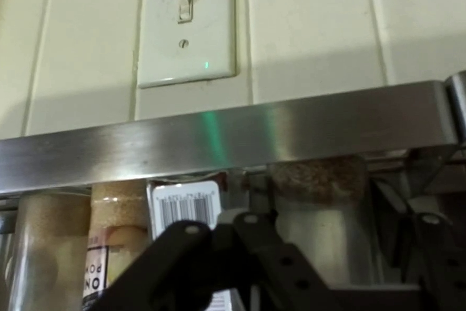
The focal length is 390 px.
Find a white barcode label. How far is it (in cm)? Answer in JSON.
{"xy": [185, 201], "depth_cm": 16.3}
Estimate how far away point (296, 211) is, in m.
0.157
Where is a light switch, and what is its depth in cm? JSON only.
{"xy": [187, 23], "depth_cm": 27.0}
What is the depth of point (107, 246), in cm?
18.1
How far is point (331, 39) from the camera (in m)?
0.247
